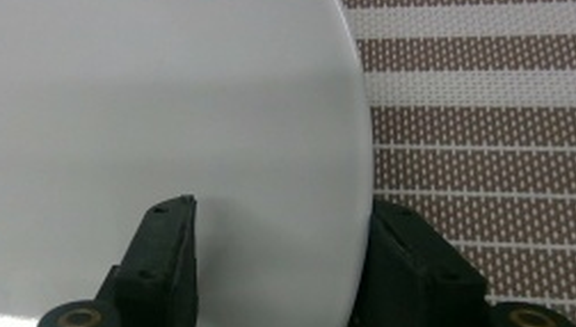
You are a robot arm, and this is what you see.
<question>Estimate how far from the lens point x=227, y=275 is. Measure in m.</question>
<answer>About 0.098 metres</answer>
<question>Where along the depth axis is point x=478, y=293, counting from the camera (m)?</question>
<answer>About 0.070 metres</answer>
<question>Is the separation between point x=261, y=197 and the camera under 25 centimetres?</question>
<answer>Yes</answer>
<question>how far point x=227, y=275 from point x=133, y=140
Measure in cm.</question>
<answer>About 5.0 centimetres</answer>
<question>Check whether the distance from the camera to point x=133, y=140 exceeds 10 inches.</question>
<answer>No</answer>
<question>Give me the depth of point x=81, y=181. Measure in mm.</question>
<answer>About 124 millimetres</answer>
